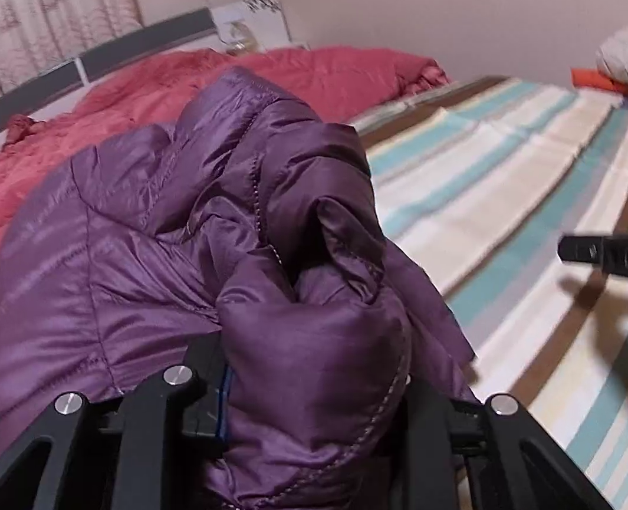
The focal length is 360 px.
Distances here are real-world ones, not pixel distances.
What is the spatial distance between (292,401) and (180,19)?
2619mm

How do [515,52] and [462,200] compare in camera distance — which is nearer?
[462,200]

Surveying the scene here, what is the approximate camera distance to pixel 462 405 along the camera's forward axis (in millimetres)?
81

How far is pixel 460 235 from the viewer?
0.346 metres

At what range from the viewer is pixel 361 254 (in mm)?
92

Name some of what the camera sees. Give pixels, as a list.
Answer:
- shiny purple quilted puffer jacket [189, 251]

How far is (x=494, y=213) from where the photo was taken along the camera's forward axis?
0.358 m

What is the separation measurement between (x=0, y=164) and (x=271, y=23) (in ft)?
6.861

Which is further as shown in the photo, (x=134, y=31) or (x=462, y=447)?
(x=134, y=31)

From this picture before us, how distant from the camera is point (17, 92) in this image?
150.6 cm

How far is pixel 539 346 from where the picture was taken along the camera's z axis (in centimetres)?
22.7

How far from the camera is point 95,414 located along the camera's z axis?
0.068 metres

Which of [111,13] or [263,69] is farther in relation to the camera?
[111,13]

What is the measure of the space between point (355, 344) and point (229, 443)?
3.6cm

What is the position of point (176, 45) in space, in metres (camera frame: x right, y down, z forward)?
(-0.900, -1.385, 2.003)

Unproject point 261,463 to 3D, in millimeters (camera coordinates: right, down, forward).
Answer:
(-10, 45, 69)

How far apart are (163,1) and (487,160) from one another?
8.178 ft

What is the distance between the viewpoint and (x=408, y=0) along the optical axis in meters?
1.455
